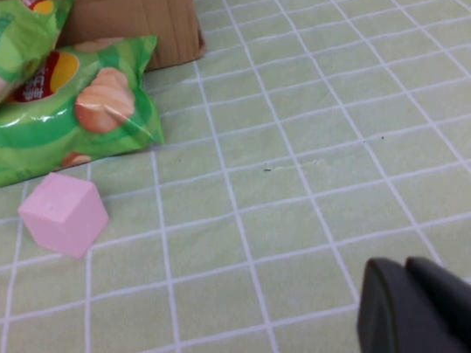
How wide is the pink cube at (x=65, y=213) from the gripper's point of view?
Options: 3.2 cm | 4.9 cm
4.9 cm
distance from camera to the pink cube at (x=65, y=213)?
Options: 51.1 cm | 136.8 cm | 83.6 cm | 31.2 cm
31.2 cm
